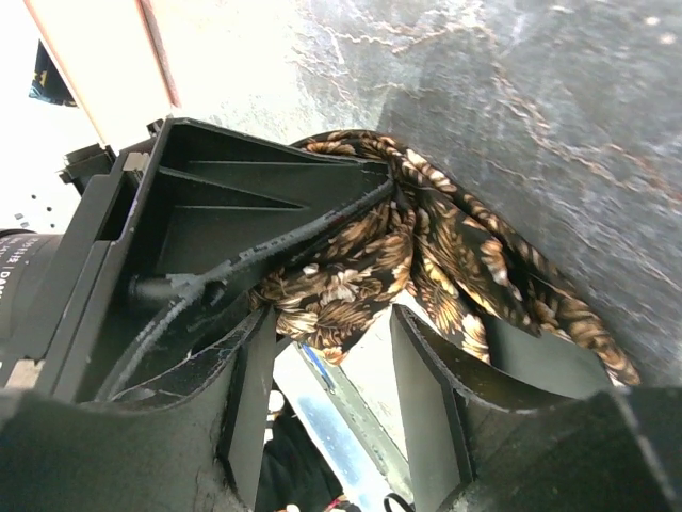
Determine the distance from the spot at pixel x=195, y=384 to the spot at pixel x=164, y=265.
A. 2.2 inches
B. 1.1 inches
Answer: A
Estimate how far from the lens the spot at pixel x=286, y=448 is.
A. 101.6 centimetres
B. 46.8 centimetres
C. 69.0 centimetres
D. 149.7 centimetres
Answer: A
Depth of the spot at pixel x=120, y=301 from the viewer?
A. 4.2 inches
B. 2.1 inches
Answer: A
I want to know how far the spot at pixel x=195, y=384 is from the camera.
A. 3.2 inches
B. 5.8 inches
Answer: A
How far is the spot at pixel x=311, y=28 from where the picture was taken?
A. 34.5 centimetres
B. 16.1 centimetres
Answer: B
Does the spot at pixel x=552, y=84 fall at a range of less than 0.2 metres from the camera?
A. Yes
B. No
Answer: A
